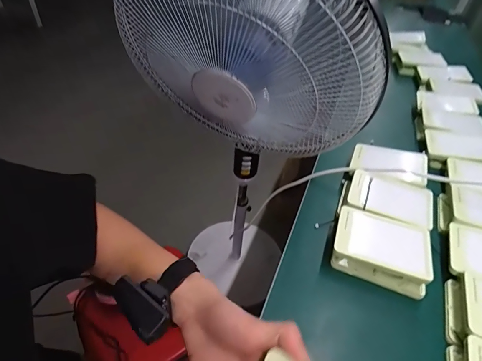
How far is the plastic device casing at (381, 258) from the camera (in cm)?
49.5
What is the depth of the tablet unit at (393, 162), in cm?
62.8
